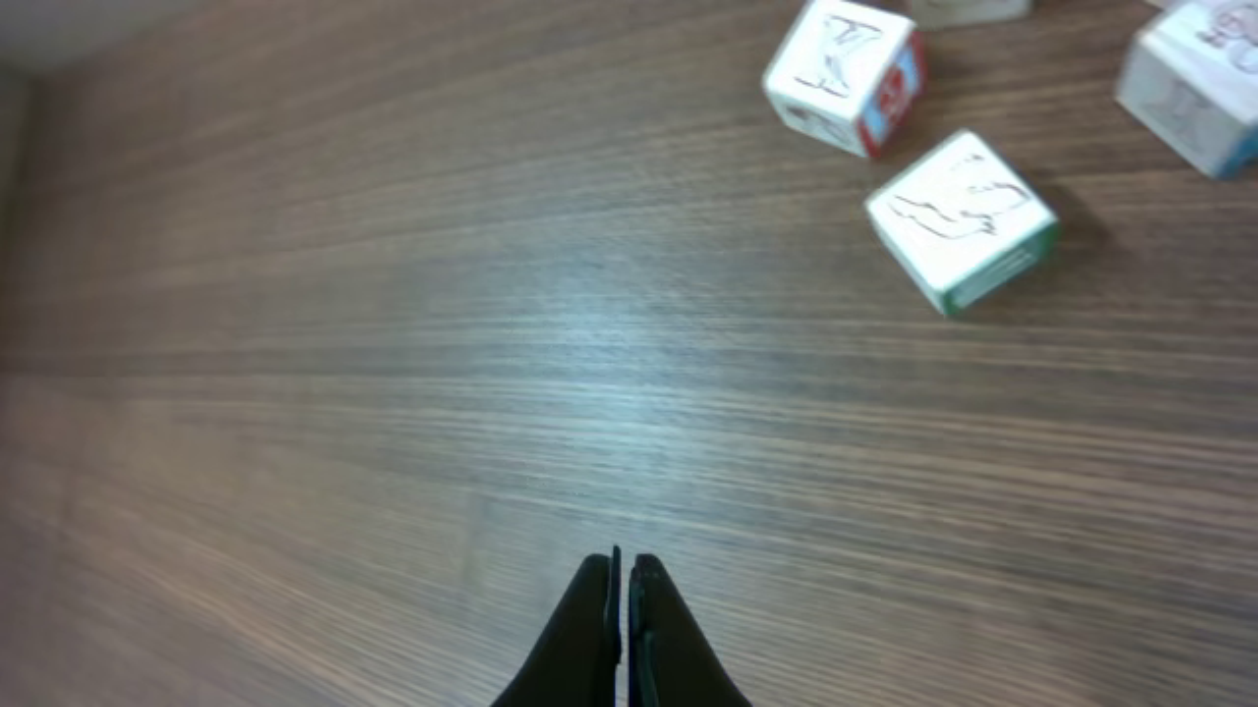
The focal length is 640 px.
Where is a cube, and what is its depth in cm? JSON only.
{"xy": [964, 218], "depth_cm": 15.2}
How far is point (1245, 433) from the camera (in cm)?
14.4
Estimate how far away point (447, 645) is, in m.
0.250
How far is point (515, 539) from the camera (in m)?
0.241
